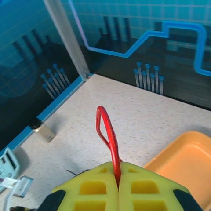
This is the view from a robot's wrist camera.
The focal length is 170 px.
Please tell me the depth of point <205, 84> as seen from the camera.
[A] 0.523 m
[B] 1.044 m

[A]

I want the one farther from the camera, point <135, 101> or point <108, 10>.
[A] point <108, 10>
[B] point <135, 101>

[B]

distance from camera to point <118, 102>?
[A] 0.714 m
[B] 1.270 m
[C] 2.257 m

[A]

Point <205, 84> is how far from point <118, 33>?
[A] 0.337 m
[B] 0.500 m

[A]

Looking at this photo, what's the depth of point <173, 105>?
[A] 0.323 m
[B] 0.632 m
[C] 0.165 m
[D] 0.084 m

[B]

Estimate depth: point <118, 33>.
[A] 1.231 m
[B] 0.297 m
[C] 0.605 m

[C]

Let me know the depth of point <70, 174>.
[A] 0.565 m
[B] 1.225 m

[A]

